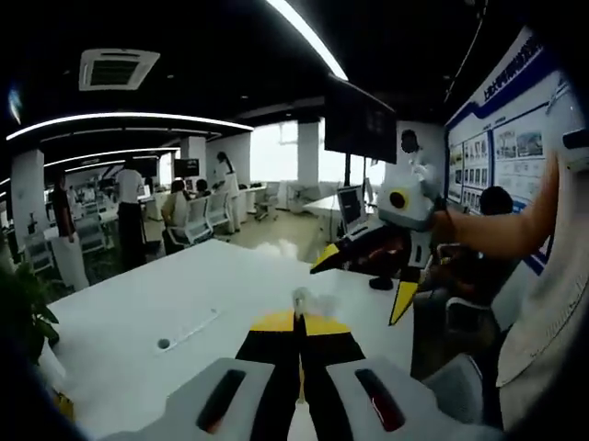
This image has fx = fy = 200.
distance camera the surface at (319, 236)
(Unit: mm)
3534 millimetres
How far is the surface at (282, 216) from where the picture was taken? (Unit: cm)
507.4 centimetres
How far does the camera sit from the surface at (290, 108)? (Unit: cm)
394.1 centimetres
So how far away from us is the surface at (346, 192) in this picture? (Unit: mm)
954 millimetres
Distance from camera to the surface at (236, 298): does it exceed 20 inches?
yes
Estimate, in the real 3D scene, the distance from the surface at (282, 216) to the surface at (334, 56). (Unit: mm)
3973 millimetres
